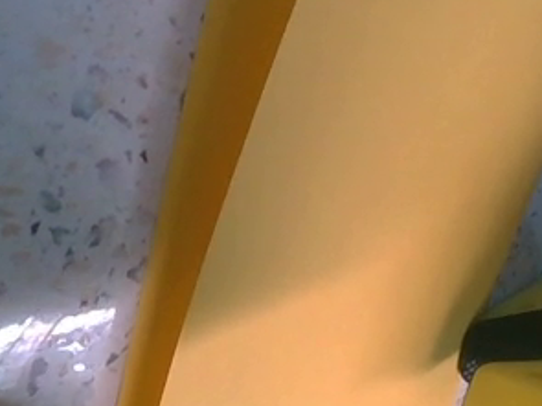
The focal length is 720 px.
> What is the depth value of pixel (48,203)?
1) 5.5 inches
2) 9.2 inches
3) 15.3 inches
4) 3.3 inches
4)
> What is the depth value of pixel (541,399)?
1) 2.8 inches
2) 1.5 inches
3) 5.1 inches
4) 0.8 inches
3)
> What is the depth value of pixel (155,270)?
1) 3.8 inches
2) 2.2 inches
1)
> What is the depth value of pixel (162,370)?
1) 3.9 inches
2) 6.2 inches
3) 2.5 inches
1)
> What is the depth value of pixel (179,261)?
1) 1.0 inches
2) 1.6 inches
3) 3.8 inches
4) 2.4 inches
3)
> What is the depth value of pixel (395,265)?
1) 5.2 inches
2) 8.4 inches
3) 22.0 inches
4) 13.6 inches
1)
